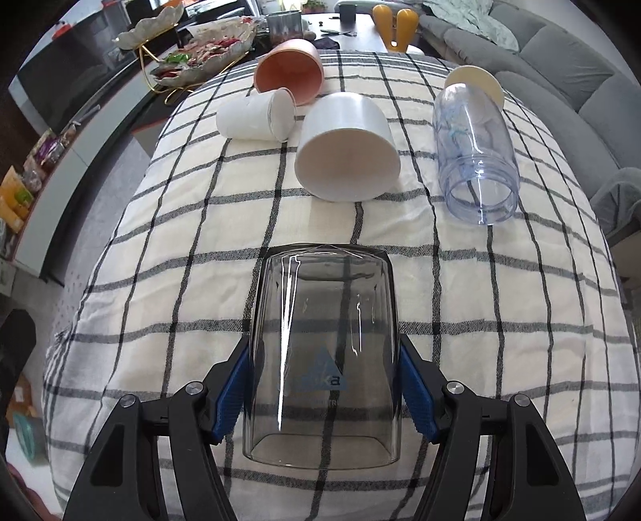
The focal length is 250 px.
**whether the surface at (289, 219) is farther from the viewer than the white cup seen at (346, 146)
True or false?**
True.

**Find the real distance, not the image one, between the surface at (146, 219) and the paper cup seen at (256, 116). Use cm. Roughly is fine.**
14 cm.

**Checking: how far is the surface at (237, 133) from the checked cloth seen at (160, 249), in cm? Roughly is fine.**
12 cm.

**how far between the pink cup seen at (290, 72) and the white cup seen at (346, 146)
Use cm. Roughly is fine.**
17 cm.

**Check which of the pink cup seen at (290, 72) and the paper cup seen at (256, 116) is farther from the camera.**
The pink cup.

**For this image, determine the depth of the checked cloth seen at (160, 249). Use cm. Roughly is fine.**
17 cm.

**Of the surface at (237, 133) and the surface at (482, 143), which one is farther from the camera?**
The surface at (237, 133).

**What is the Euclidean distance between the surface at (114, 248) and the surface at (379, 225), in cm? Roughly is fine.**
25 cm.

